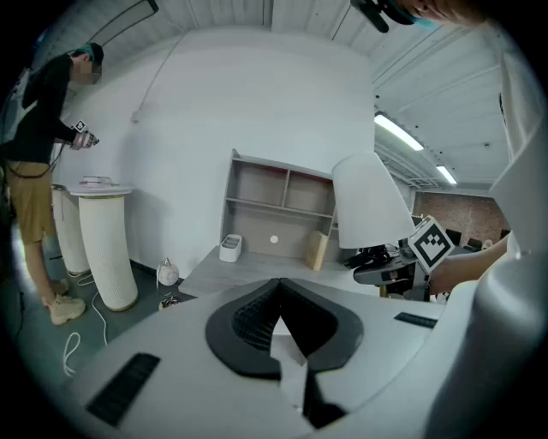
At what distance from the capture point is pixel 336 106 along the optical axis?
0.748 metres

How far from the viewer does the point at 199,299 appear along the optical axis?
0.069 meters

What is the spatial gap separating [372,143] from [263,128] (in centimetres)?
87.4

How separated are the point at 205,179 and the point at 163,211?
41.1cm

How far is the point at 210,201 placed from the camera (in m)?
0.800

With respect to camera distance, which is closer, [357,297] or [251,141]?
[357,297]

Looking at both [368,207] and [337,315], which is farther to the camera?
[368,207]

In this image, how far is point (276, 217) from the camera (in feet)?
2.776

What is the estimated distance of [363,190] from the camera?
0.221 metres

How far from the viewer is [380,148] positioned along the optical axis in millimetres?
2426

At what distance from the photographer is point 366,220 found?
21.2 cm

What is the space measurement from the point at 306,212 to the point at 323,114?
73.6 centimetres

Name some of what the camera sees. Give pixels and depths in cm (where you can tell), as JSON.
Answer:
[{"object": "lamp", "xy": [369, 206], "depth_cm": 21.3}, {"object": "standing person", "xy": [33, 172]}, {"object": "table", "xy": [248, 270], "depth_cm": 65.0}]

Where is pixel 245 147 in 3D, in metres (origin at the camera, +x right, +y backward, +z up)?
(-0.194, -0.762, 0.452)

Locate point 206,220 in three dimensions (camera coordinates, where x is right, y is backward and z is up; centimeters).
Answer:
(-46.7, -81.8, -1.8)

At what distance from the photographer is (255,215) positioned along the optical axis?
32.80 inches

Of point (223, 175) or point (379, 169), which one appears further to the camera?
point (223, 175)

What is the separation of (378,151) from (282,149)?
331.7 centimetres
